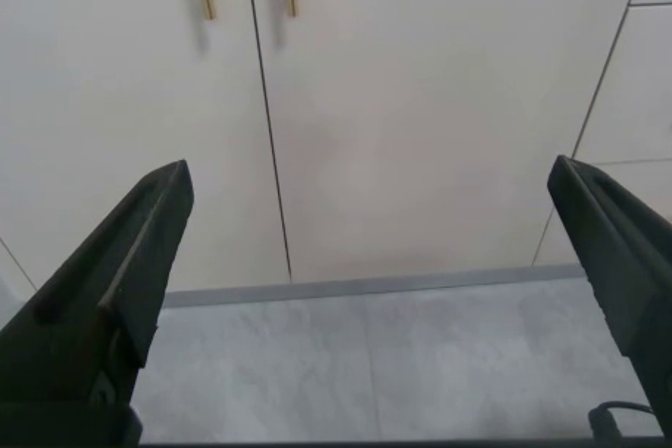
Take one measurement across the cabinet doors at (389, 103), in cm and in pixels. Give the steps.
Actual size ≈ 40.7 cm
Endpoints: (271, 103), (587, 103)
Apparent size = 587 − 271 = 316 px
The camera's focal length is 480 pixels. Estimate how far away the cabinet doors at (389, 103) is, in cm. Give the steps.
Depth = focal length × actual size ÷ apparent size = 480 × 40.7 ÷ 316 = 61.8 cm
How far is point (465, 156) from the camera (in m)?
0.66
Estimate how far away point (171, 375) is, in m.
0.83
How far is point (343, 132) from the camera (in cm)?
61.3
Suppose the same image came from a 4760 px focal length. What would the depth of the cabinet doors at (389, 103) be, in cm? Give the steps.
Depth = focal length × actual size ÷ apparent size = 4760 × 40.7 ÷ 316 = 613.1 cm
